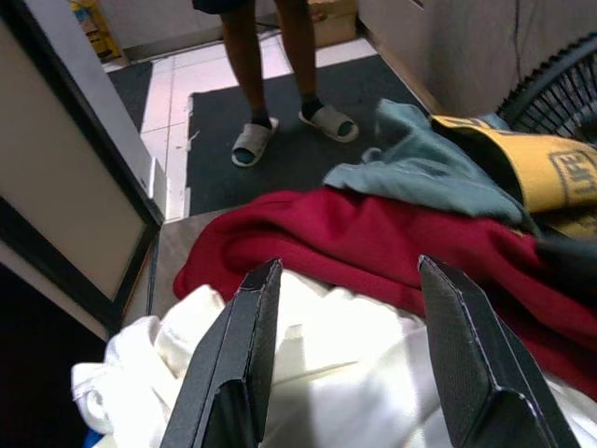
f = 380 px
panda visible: No.
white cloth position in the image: (354,372)
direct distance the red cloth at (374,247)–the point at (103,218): 89.5 centimetres.
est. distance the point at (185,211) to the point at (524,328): 111.1 centimetres.
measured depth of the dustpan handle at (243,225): Not found.
